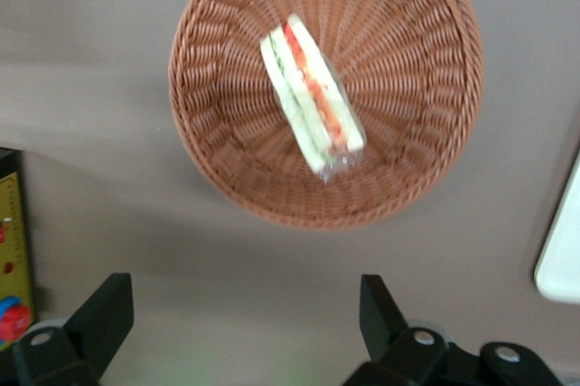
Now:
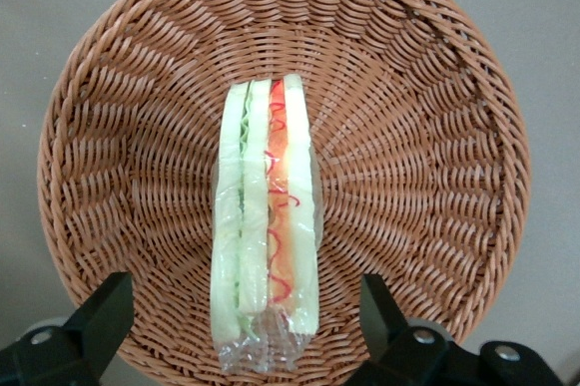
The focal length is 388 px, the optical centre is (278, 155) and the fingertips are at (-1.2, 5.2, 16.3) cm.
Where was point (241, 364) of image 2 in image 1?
[333, 174]
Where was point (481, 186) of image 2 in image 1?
[454, 62]
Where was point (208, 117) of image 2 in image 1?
[256, 68]
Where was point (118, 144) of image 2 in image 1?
[214, 110]
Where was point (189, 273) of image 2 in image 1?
[292, 167]
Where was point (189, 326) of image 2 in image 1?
[308, 196]
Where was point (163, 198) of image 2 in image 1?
[255, 130]
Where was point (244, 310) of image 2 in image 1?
[321, 150]
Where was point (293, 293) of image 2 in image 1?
[343, 130]
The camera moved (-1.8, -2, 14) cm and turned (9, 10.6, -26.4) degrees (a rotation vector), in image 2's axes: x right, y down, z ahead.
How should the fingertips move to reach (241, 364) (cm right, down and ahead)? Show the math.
Match in image 1: (333, 174)
Lens distortion: small
With the camera's turn undone = (333, 174) rotated by (-9, -10.6, 26.4) degrees = (235, 240)
Shift in y = 240 − 364 = -124 px
Pixels from centre = 240 − 155 = 85 px
Depth = (focal length × move down − pixels from centre × move ahead) ÷ shift = (388 × (-2) − 85 × 14) ÷ (-124) = (-776 − 1190) ÷ (-124) = -1966 ÷ (-124) = 15.9 cm
Right of the camera = (x − centre x) × depth ÷ focal length = (241 − 278) × 15.9 ÷ 388 = -1.5 cm
Down from the camera = (y − centre y) × depth ÷ focal length = (364 − 155) × 15.9 ÷ 388 = 8.6 cm
From the fingertips = (right, down, depth) − fingertips = (-1.5, 8.6, 15.9) − (-1.2, 5.2, 16.3) = (-0.3, 3.4, -0.4) cm
Between the fingers? no
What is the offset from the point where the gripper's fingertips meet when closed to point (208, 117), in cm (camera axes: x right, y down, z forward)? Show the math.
Match in image 1: (256, 68)
Lens distortion: small
With the camera's turn undone = (256, 68) rotated by (-9, -10.6, 26.4) degrees = (214, 110)
Shift in y = 110 − 117 = -7 px, too small to triangulate
Depth ≈ 26.2 cm
Right of the camera = (x − centre x) × depth ÷ focal length = (208 − 278) × 26.2 ÷ 388 = -4.7 cm
Down from the camera = (y − centre y) × depth ÷ focal length = (117 − 155) × 26.2 ÷ 388 = -2.6 cm
From the fingertips = (right, down, depth) − fingertips = (-4.7, -2.6, 26.2) − (-1.2, 5.2, 16.3) = (-3.5, -7.8, 9.9) cm
Between the fingers? no
